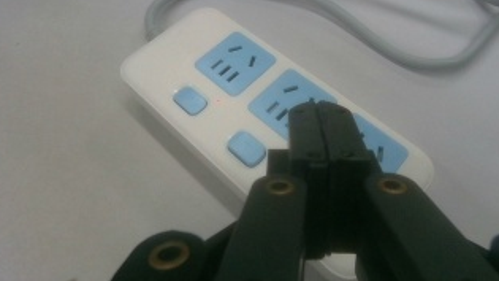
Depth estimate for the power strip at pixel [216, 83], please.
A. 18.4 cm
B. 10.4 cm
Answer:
A. 18.4 cm
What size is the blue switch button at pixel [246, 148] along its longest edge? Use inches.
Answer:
0.7 in
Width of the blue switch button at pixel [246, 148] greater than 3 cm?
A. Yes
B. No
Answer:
B. No
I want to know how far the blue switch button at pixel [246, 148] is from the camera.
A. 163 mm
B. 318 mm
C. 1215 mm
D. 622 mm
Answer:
A. 163 mm
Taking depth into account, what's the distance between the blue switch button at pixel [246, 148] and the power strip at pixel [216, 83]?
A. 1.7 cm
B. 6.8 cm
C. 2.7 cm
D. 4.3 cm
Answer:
D. 4.3 cm
